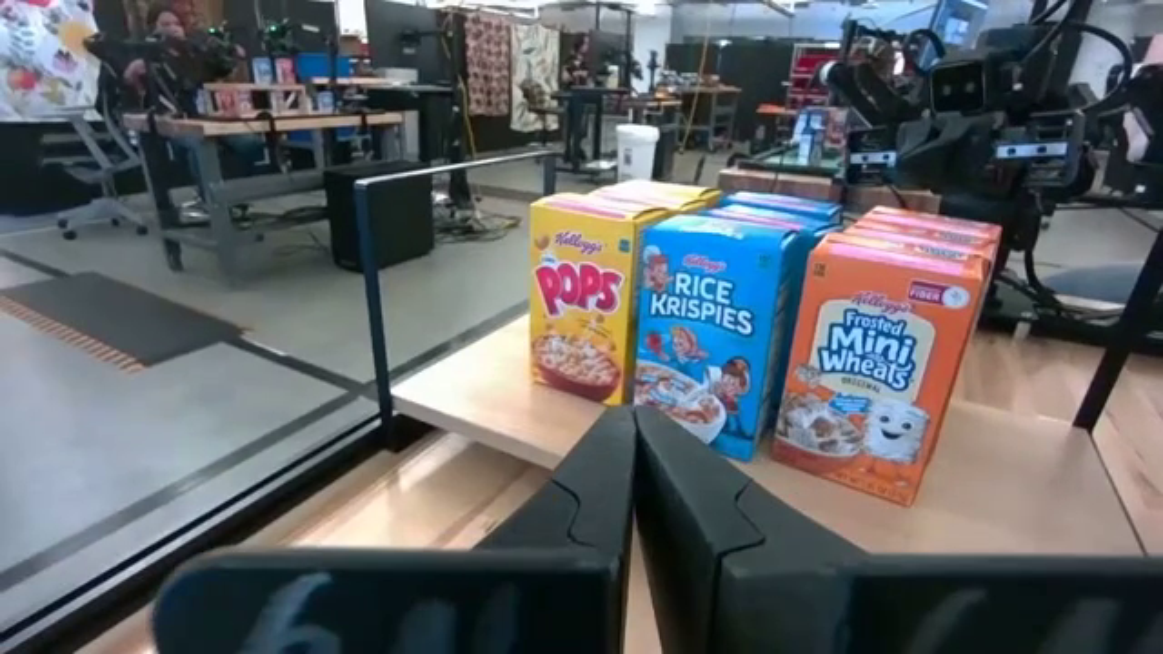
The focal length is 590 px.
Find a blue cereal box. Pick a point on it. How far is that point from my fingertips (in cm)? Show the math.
Where the fingertips would meet: pixel (640, 435), depth ≈ 11.0 cm
Blue cereal box: pixel (713, 289), depth ≈ 29.6 cm
Forward = object depth - fingertip depth = 29.6 - 11.0 = 18.6 cm
Right of the fingertips ≈ 5.4 cm
Down from the fingertips ≈ -4.0 cm
Total distance = sqrt(forward^2 + right^2 + down^2) = sqrt(18.6^2 + 5.4^2 + (-4.0)^2) = 19.8 cm
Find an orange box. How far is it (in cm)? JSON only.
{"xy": [891, 302], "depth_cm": 26.3}
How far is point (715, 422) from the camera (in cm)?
32.1
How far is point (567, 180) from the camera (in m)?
5.778
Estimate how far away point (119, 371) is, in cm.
227.0
